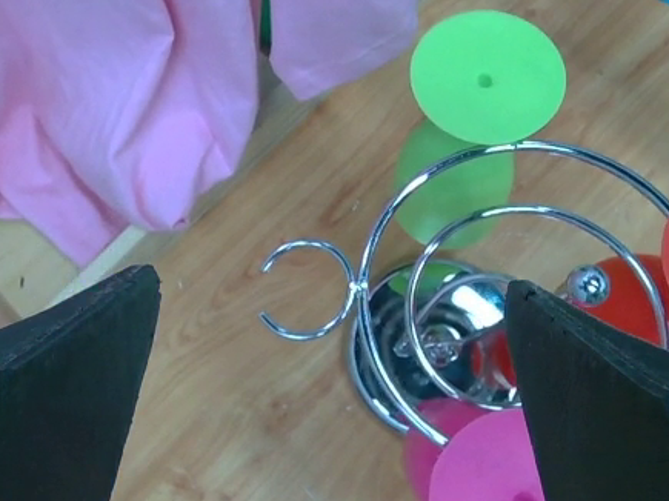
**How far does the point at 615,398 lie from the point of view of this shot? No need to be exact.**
92mm

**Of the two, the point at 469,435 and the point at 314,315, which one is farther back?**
The point at 314,315

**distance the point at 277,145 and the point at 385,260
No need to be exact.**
145mm

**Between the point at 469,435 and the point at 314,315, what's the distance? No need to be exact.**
269mm

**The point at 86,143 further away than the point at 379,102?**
No

